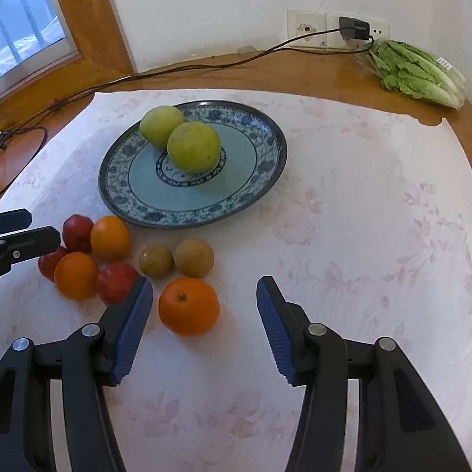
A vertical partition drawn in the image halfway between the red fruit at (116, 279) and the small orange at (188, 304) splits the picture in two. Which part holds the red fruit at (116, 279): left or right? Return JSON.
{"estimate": "left"}
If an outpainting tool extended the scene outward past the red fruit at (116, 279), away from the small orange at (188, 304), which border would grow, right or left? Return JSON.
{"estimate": "left"}
